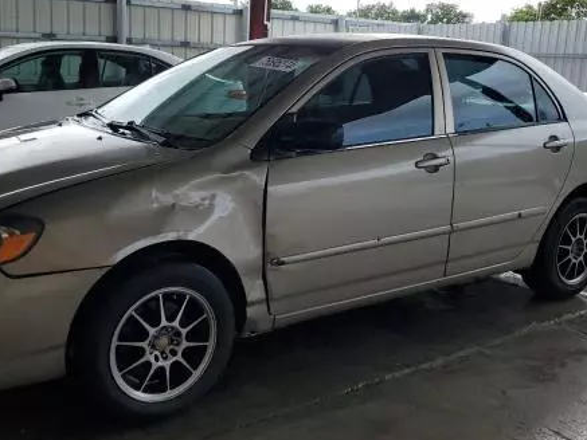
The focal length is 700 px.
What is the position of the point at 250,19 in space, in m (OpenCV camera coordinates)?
(-0.74, -3.47, 12.02)

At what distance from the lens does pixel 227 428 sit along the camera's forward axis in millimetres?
2763

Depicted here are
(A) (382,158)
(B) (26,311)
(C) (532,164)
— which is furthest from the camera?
(C) (532,164)

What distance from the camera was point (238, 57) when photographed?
11.7ft

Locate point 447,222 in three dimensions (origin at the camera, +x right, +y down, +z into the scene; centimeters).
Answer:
(75, 1, 347)

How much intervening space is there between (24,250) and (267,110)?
3.78 ft

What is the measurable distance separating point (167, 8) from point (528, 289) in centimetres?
954

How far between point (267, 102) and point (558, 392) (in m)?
1.81

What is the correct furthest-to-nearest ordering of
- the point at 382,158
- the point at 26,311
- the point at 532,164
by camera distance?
the point at 532,164 → the point at 382,158 → the point at 26,311

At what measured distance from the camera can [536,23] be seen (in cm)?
1279

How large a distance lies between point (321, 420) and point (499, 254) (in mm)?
1522

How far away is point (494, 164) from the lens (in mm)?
3618

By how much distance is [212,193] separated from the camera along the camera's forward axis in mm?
2714

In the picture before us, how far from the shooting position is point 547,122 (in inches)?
155

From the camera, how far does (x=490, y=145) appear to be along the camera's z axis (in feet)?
11.8

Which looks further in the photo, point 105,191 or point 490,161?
point 490,161

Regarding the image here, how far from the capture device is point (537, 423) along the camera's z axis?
293 centimetres

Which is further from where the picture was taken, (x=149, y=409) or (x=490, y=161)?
(x=490, y=161)

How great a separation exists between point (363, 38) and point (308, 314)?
4.50 ft

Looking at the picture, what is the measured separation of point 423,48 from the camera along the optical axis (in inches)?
138

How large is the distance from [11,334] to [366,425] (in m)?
1.40

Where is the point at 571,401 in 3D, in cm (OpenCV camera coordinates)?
(119, 78, 313)

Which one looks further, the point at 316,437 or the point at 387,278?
the point at 387,278
